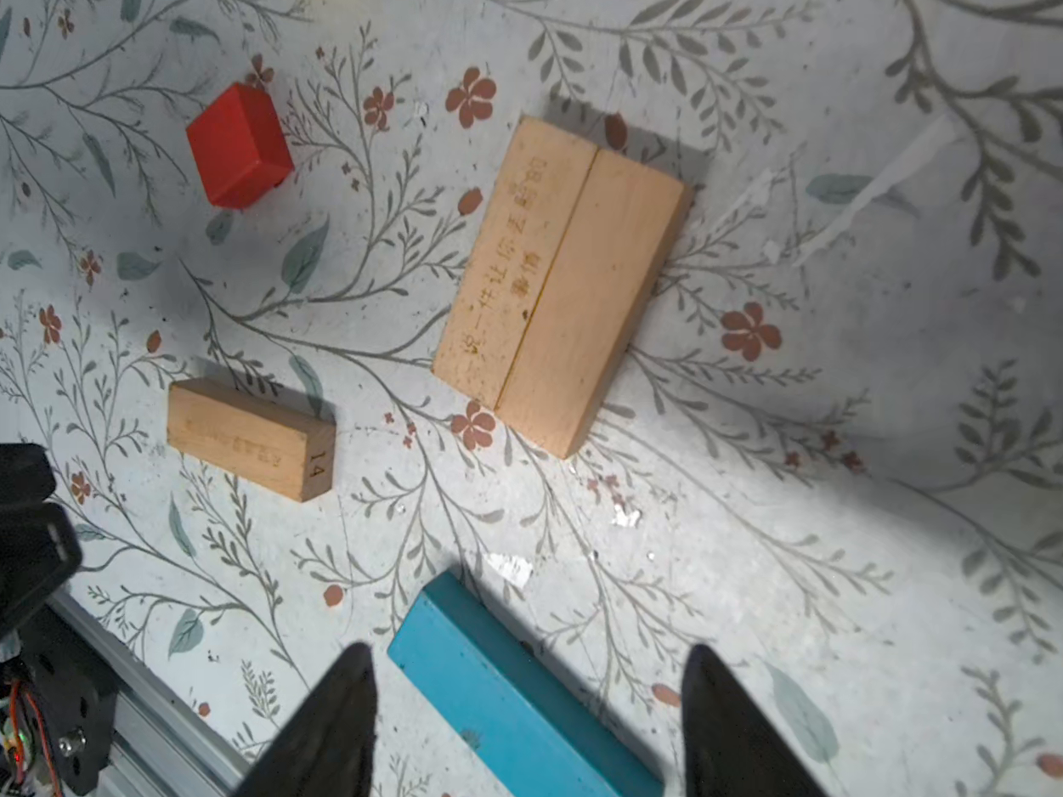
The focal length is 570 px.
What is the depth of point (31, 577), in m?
0.116
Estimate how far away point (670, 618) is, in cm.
16.3
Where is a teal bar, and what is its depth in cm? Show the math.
Pixel: (572, 773)
Opposite edges: (486, 765), (563, 686)
Size in pixels = √((563 - 486)² + (765 - 686)²) = 110 px
Real size ≈ 3.3 cm
Depth = focal length × real size / size in pixels = 570 × 3.3 / 110 = 17.1 cm
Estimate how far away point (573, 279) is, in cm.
15.1
